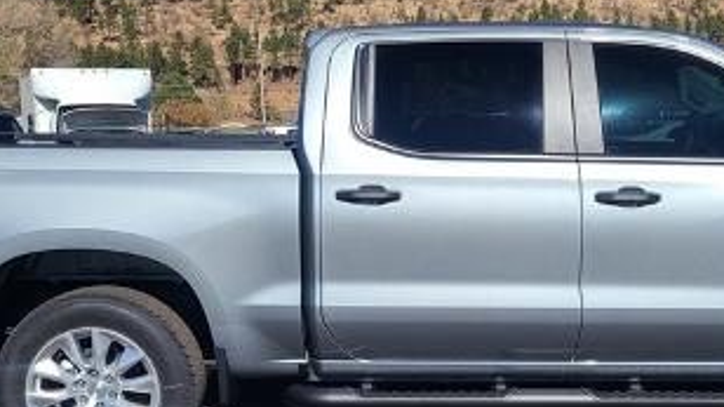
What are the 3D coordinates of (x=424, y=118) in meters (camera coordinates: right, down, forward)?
(0.27, -0.37, 4.68)

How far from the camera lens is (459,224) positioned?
14.7ft

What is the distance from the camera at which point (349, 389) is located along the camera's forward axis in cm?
459

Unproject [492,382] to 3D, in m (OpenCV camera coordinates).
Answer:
(0.57, 0.78, 4.62)

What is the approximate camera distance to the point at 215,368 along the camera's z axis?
15.9 ft

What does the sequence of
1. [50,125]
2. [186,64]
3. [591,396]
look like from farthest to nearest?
1. [186,64]
2. [50,125]
3. [591,396]

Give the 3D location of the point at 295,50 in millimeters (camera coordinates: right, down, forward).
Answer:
(-4345, -10138, 72725)

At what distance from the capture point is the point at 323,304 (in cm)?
457

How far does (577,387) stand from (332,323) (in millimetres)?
1090

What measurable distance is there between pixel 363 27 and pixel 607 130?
120cm

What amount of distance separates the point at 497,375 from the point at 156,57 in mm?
66364

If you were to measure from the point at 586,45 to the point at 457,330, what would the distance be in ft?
4.51

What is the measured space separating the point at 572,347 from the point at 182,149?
1894 mm

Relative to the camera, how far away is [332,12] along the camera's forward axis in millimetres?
80342

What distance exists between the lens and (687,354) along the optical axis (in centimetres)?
448

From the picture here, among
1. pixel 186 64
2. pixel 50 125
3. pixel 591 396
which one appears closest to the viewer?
pixel 591 396

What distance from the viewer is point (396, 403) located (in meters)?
4.49

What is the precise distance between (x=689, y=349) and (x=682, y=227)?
536 mm

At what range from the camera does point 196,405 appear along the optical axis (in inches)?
186

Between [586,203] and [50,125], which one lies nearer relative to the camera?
[586,203]

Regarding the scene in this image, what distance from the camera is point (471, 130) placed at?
15.2 feet

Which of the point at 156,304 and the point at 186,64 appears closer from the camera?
the point at 156,304
